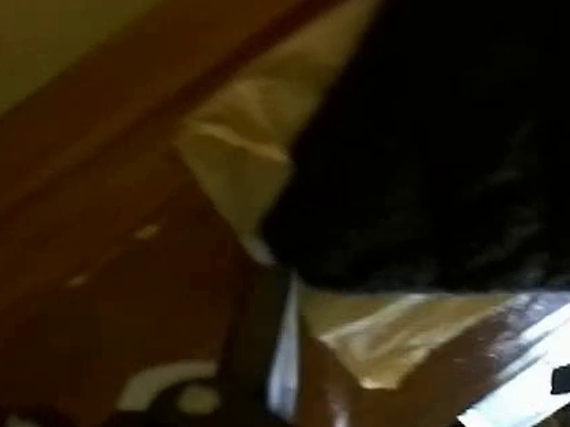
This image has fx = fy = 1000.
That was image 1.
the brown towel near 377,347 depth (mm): 255
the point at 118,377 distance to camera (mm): 253
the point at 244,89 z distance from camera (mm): 205
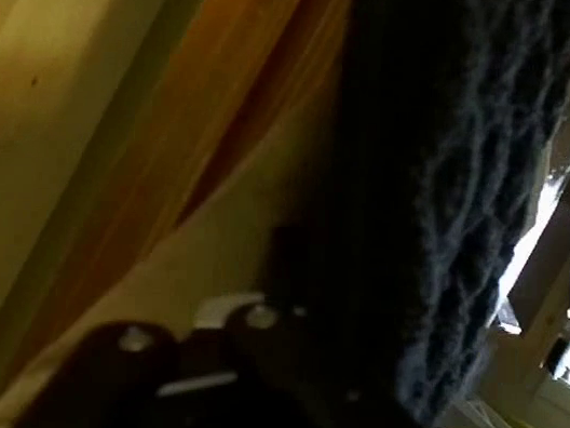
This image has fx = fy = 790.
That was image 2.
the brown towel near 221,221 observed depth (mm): 158
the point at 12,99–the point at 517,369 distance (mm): 2832
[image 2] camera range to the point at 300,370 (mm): 104
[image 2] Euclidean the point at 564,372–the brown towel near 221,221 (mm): 2984
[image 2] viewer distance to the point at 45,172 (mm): 328
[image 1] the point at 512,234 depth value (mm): 224
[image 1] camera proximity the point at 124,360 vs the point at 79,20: point at 124,360
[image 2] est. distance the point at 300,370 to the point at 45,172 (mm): 249
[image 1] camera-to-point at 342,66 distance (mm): 208
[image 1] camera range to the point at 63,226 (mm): 211
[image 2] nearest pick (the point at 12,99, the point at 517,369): point at 12,99
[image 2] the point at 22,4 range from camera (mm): 281
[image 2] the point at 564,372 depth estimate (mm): 2900
